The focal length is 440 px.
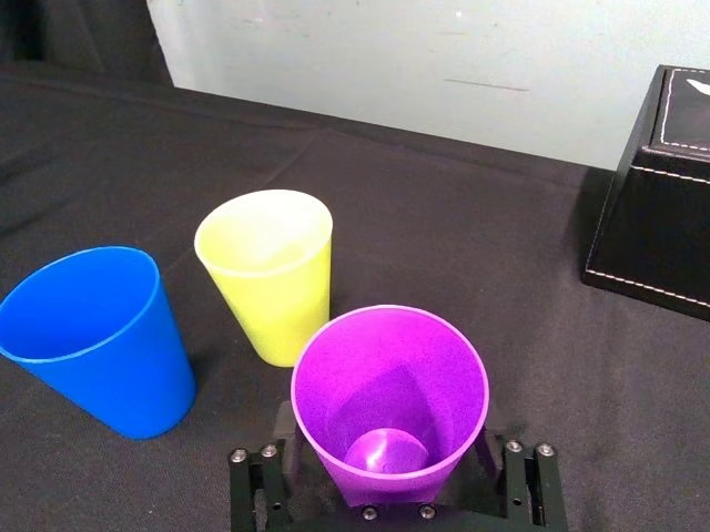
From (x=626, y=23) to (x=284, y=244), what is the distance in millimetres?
518

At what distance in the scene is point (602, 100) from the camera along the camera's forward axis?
1.849 feet

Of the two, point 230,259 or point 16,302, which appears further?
point 230,259

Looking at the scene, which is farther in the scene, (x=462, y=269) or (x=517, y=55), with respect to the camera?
(x=517, y=55)

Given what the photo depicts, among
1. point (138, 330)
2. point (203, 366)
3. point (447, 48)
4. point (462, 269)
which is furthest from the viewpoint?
point (447, 48)

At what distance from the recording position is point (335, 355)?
0.169 m

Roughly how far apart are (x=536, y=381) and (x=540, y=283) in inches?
2.99

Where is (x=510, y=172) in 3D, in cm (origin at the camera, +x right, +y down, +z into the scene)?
(13.0, -8.7, 37.4)

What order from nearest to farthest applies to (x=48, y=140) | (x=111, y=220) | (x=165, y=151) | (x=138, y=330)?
(x=138, y=330), (x=111, y=220), (x=165, y=151), (x=48, y=140)

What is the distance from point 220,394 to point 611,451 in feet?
0.643

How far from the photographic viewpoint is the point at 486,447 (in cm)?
15.2

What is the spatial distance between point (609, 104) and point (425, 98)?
25.8 centimetres

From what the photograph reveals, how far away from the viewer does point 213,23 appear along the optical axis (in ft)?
2.604

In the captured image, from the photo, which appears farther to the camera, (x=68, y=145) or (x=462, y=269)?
(x=68, y=145)

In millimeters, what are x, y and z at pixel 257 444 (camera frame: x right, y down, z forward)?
(-49, 84, 212)

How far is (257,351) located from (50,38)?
2.539 feet

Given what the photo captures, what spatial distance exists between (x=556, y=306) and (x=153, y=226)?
300mm

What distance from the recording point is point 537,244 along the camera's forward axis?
0.308m

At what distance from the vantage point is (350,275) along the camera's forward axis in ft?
0.970

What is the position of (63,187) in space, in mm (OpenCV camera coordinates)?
(-268, -78, 393)

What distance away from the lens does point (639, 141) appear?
0.222 metres

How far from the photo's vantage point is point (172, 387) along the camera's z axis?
0.203 metres

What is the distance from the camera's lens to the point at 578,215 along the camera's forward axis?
328mm
